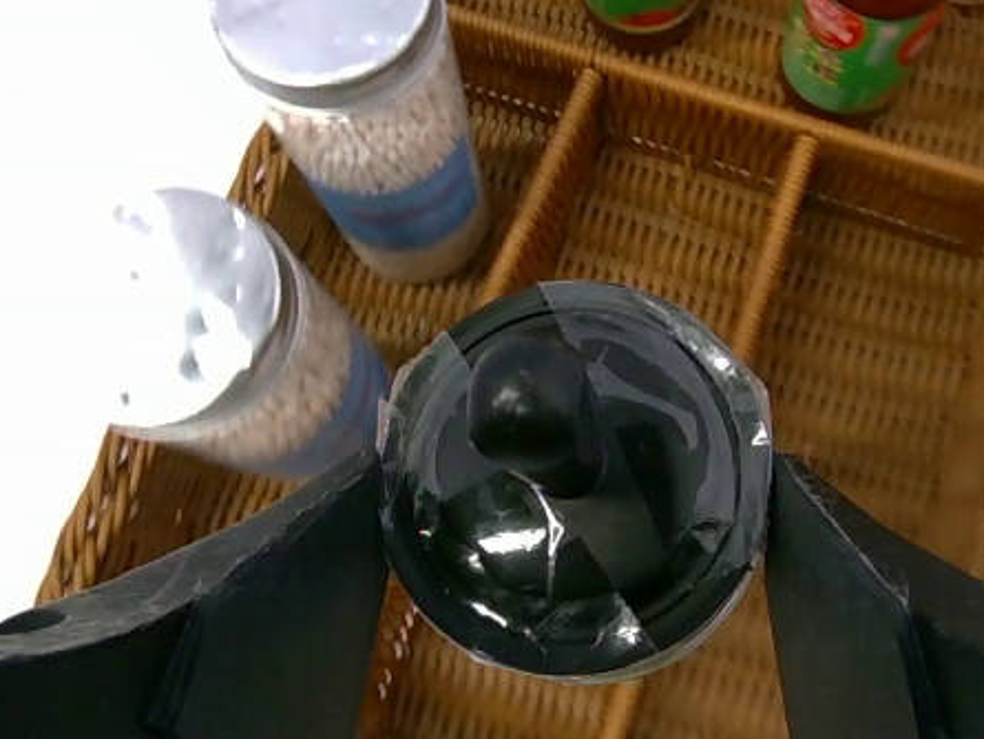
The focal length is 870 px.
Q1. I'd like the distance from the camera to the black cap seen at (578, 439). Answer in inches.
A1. 3.9

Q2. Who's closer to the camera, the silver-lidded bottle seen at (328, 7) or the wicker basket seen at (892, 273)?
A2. silver-lidded bottle

